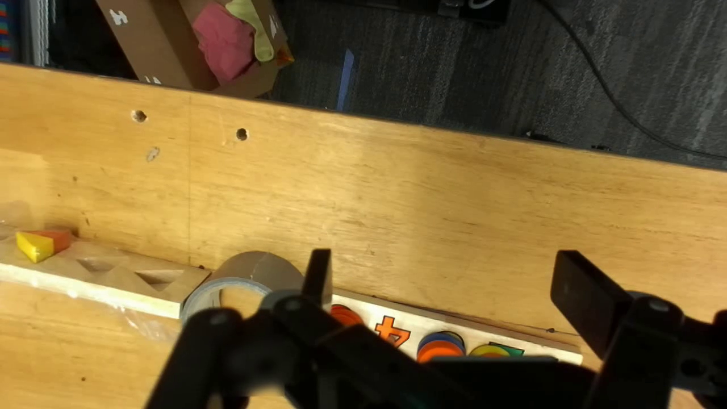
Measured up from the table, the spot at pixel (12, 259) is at 5.1 centimetres.
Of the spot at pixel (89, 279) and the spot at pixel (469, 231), the spot at pixel (89, 279) is higher.
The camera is 30.4 centimetres above the table.
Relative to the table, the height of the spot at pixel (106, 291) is 5.8 centimetres.
